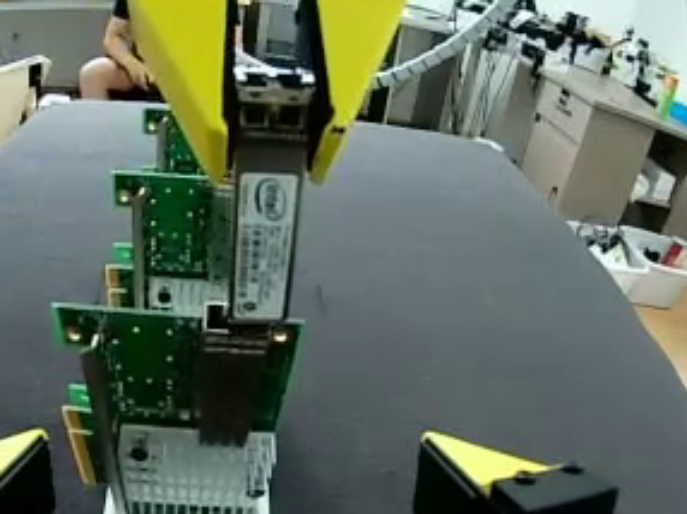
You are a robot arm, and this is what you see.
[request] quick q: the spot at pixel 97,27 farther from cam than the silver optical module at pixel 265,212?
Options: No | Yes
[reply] Yes
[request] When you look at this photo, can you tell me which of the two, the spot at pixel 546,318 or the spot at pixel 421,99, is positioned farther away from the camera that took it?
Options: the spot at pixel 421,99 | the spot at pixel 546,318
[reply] the spot at pixel 421,99
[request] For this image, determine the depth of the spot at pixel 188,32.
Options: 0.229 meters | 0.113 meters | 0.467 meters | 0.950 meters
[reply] 0.113 meters
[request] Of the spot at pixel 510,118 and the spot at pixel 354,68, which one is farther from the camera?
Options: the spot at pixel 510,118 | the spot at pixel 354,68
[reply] the spot at pixel 510,118
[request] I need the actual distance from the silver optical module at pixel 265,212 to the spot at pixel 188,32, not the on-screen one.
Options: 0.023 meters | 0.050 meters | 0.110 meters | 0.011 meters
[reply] 0.050 meters
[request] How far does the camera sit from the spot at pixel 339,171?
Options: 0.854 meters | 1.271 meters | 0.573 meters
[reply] 0.573 meters
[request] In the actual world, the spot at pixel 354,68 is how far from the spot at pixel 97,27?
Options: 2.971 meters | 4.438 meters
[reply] 2.971 meters
